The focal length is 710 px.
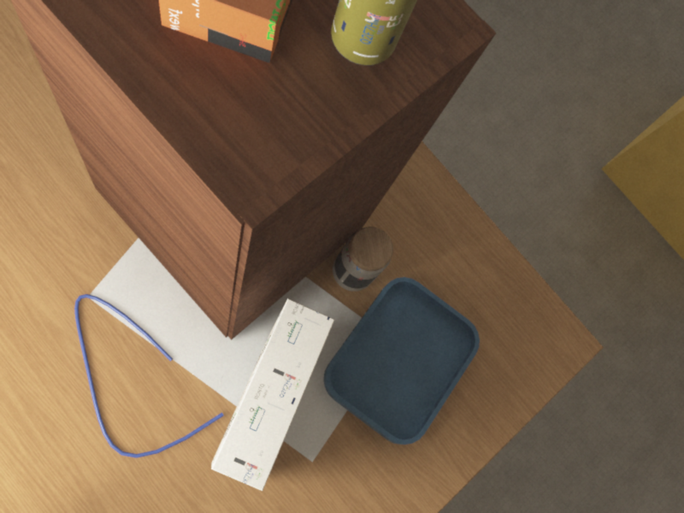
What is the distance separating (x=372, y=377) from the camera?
1067 millimetres

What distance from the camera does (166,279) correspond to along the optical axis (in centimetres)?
105.3

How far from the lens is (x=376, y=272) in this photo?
989 millimetres

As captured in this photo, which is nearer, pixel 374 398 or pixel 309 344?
pixel 309 344

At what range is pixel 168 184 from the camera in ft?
2.035

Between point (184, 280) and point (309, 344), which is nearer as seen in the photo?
point (309, 344)

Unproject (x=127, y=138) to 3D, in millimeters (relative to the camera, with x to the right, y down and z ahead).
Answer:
(-188, -104, 625)

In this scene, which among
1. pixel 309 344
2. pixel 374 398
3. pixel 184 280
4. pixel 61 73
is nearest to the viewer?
pixel 61 73

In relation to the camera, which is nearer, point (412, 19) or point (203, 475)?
point (412, 19)

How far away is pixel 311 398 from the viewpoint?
3.431ft

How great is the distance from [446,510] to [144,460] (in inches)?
38.88

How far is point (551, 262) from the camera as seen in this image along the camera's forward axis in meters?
1.968

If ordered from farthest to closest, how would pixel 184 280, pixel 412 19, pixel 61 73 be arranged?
pixel 184 280, pixel 61 73, pixel 412 19

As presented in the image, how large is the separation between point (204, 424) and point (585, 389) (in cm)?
122.4

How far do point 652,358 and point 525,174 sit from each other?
612mm

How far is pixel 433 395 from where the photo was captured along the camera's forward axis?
107.6 centimetres

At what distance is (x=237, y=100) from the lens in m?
0.539

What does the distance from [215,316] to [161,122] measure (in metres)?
0.496

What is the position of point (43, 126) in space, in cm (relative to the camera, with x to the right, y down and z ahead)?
(-45.3, -19.6, 108.2)

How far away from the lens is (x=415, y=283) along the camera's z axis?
1.097 meters

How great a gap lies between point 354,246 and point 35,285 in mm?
461

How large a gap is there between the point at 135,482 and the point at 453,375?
484mm

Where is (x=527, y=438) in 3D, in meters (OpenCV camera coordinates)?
(0.477, 0.466, 1.829)
